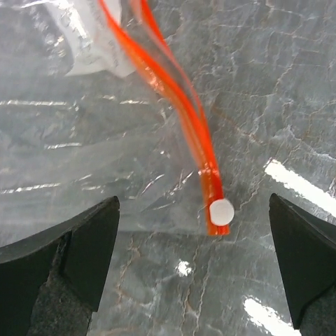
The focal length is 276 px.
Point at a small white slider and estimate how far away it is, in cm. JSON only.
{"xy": [220, 210], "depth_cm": 16.6}
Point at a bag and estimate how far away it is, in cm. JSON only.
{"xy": [59, 147], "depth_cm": 18.9}
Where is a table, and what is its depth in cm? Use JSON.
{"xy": [332, 84], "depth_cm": 17.9}
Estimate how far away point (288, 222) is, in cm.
12.0
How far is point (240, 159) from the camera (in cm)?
18.3
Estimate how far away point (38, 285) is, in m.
0.07
